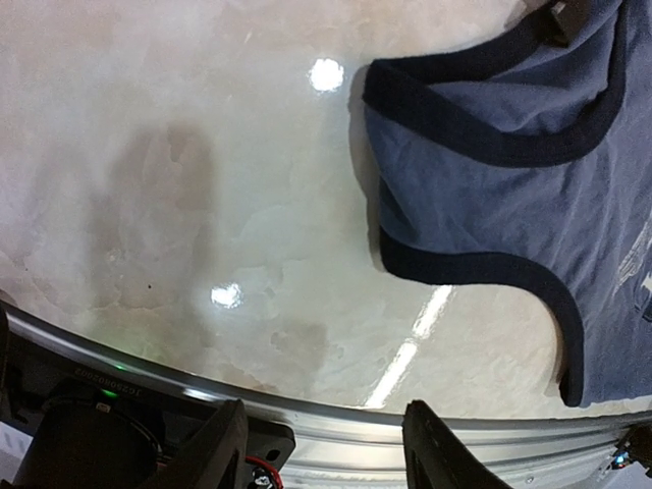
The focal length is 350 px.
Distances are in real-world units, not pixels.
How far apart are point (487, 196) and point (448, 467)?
116 mm

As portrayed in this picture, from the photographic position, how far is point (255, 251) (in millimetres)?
134

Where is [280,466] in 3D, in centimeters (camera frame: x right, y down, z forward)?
(-2.4, 12.7, 16.5)

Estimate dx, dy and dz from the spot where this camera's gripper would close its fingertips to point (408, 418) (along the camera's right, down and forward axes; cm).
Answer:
(2.5, 0.2, 0.1)

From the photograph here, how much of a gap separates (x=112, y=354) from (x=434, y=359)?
163 millimetres

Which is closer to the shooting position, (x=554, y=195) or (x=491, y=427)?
(x=554, y=195)

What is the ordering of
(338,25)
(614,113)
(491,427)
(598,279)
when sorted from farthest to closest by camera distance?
(491,427), (598,279), (614,113), (338,25)

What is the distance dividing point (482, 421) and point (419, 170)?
193mm

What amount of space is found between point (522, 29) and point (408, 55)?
6.2cm

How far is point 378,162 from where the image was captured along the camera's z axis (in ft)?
0.391

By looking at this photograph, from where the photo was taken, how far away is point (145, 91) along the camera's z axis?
107 millimetres

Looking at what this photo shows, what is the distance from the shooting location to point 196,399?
5.97 inches

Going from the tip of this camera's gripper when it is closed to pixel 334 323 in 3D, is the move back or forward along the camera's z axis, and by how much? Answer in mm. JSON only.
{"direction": "forward", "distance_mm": 60}

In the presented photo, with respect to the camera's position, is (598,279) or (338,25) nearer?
(338,25)

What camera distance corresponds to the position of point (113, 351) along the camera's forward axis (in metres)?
0.135

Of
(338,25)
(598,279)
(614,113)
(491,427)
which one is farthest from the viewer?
(491,427)

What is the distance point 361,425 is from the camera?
0.179 metres

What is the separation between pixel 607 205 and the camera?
16.6 cm

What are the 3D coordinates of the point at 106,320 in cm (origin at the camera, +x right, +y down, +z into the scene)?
(-9.6, 3.6, 13.0)

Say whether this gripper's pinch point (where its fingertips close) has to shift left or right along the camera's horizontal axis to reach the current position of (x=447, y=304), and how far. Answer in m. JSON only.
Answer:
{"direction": "right", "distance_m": 0.061}

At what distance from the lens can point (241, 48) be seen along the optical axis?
0.109 metres

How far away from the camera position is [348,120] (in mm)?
126

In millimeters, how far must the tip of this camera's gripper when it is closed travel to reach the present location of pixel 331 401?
82

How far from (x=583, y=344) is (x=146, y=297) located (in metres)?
0.274

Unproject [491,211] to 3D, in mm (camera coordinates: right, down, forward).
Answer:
(76, -13, 144)

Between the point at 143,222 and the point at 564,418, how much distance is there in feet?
1.221
